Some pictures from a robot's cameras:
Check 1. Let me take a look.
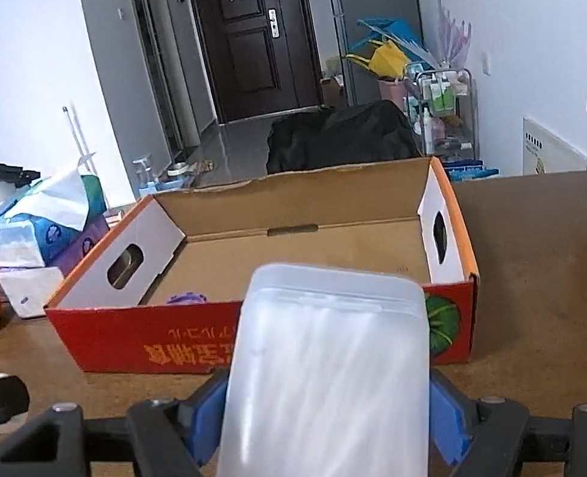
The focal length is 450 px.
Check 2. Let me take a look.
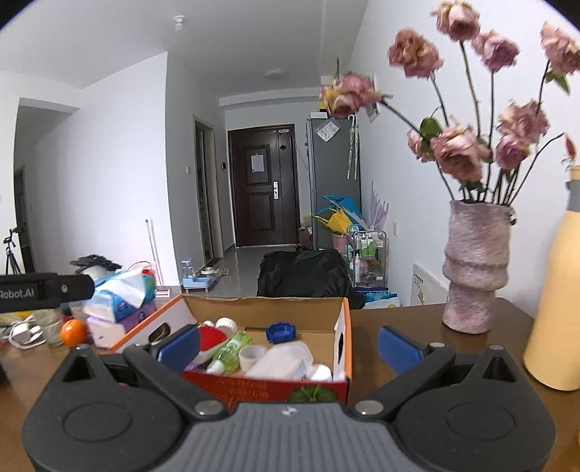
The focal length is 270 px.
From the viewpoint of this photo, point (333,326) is 47 centimetres away.
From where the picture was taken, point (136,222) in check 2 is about 260 centimetres away.
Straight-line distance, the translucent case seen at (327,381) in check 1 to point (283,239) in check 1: 38 centimetres.
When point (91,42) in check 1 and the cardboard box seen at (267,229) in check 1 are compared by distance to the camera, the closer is the cardboard box seen at (267,229) in check 1.
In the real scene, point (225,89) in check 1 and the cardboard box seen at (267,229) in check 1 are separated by 437 centimetres, point to point.
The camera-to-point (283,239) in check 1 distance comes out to 49 centimetres.
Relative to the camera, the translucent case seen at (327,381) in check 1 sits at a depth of 11 centimetres.
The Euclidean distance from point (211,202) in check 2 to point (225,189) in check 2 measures 54 centimetres.
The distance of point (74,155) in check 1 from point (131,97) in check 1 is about 57 centimetres.
